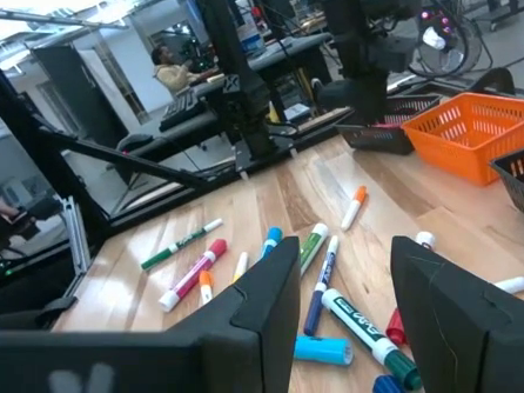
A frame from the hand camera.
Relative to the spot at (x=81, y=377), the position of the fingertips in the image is higher.
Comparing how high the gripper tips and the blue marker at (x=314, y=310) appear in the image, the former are higher.
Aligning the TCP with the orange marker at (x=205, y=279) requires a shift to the left.
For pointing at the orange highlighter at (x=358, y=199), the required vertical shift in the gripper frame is down.
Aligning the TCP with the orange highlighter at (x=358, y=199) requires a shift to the right.
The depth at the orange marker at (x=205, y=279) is 458 mm.
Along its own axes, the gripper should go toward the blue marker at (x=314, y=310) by 7 mm left and 172 mm down.
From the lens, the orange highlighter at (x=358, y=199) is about 491 mm away.
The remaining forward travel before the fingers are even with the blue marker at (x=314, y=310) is 185 mm.
